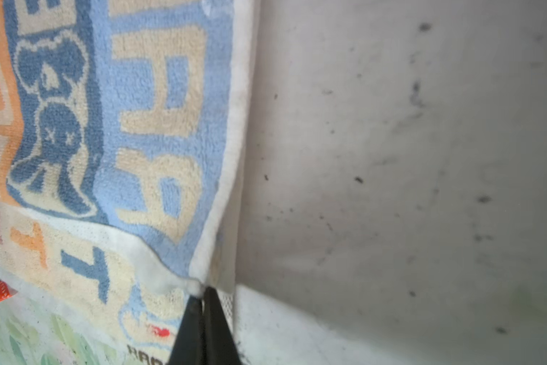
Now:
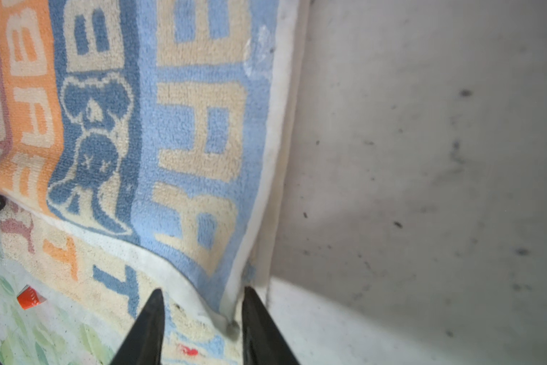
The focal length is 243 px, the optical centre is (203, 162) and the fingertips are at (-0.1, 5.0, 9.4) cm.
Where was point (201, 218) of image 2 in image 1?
[163, 184]
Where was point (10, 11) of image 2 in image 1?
out of view
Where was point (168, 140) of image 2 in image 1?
[127, 100]
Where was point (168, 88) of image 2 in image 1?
[123, 40]
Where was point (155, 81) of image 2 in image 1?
[108, 34]
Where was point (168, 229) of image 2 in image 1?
[130, 200]
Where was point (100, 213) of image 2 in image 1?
[67, 187]
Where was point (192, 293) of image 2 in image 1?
[159, 266]
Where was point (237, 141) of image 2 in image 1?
[197, 90]
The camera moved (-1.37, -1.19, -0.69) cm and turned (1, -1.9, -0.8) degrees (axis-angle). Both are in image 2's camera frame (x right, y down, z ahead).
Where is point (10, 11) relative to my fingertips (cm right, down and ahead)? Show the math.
Same point in image 1: out of view, so can't triangulate
Depth: about 13.6 cm
Right of the camera: about -10.8 cm
Down from the camera: about -8.0 cm
From the fingertips = (right, down, depth) - fingertips = (-10.8, -8.0, 13.6) - (-0.1, 5.0, 9.4) = (-10.7, -13.0, 4.2) cm
If I closed now, would that point be between the fingertips? no
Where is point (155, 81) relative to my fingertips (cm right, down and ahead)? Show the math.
Same point in image 1: (108, 34)
Lens distortion: small
Corrected for the turn = (108, 34) rotated by (-1, 1.9, 0.8) degrees = (120, 40)
Disparity in y = 40 - 81 = -41 px
Pixels from centre = 40 - 162 = -122 px
Depth = (focal length * move down - pixels from centre * move ahead) / disparity = (243 * (-1.19) - (-122) * (-0.69)) / (-41) = (-289.17 - 84.18) / (-41) = -373.35 / (-41) = 9.1 cm
Right of the camera = (x - centre x) * depth / focal length = (155 - 203) * 9.1 / 243 = -1.8 cm
Down from the camera = (y - centre y) * depth / focal length = (81 - 162) * 9.1 / 243 = -3.0 cm
From the fingertips = (right, down, depth) - fingertips = (-1.8, -3.0, 9.1) - (-0.1, 5.0, 9.4) = (-1.7, -8.0, -0.3) cm
If I closed now, would that point be between the fingertips? no
